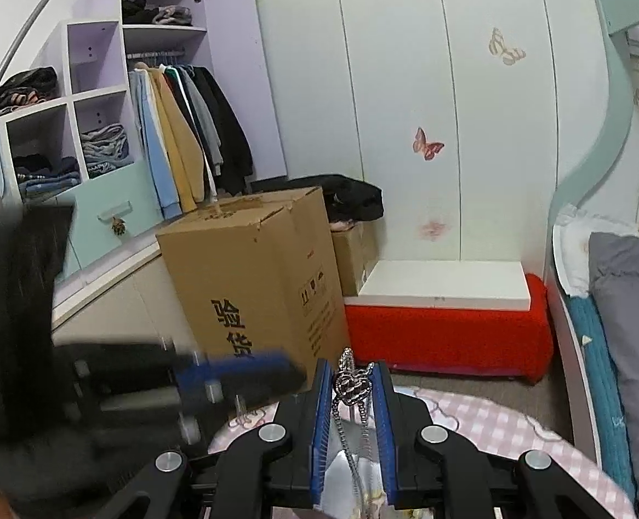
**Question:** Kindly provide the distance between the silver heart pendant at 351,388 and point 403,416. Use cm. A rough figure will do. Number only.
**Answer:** 5

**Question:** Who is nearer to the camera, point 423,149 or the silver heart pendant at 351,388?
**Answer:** silver heart pendant at 351,388

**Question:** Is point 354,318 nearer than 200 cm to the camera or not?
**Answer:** yes

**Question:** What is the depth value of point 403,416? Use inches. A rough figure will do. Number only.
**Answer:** 3

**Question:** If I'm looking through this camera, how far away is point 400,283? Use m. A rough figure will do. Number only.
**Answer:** 1.26

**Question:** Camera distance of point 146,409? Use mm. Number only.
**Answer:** 103

